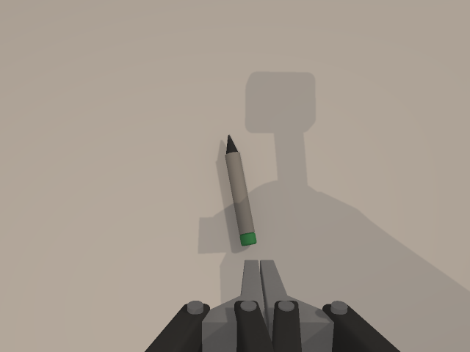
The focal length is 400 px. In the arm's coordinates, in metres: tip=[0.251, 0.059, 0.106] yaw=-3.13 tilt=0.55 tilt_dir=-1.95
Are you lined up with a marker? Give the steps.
Marker: at (239, 194)
Going straight down, the gripper lands at: (199, 275)
Error right in the picture ≈ 0.029 m
Error up in the picture ≈ 0.060 m
Picture right, in the arm's axes = (cos(yaw), sin(yaw)) = (cos(-3.13), sin(-3.13)) = (-1.000, -0.012)
Picture up, in the arm's axes = (-sin(yaw), cos(yaw)) = (0.012, -1.000)
Move = error right × picture right + error up × picture up = 0.029 × (-1.000, -0.012) + 0.060 × (0.012, -1.000) = (-0.028, -0.060) m
Goal = tip + move = (0.251, 0.059) + (-0.028, -0.060) = (0.223, -0.001) m
Length of the move = √((-0.028)² + (-0.060)²) = 0.066 m
Lined up (within 0.02 m)? 0.066 ≥ 0.02, so no
